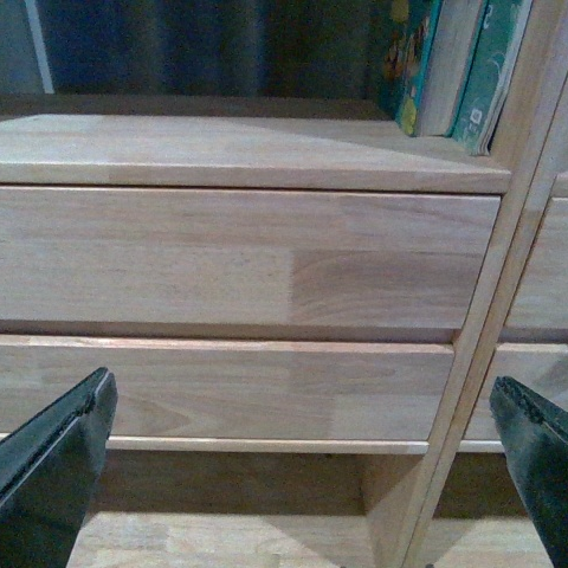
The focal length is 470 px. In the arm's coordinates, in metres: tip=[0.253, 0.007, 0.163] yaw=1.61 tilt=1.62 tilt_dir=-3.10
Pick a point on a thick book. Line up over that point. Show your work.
Thick book: pixel (477, 94)
Where the gripper would land: (289, 531)
Gap right in the image ≈ 0.177 m
Gap up in the image ≈ 0.355 m
Image right, in the arm's axes = (cos(yaw), sin(yaw)) = (cos(1.61), sin(1.61)) = (-0.039, 0.999)
Image up, in the arm's axes = (-sin(yaw), cos(yaw)) = (-0.999, -0.039)
Move = gap right · image right + gap up · image up = 0.177 · (-0.039, 0.999) + 0.355 · (-0.999, -0.039) = (-0.362, 0.163) m
Target = tip + move = (0.253, 0.007) + (-0.362, 0.163) = (-0.109, 0.170) m
Distance to move = √((-0.362)² + 0.163²) = 0.397 m
Lined up before the move (within 0.02 m)? 0.397 ≥ 0.02, so no
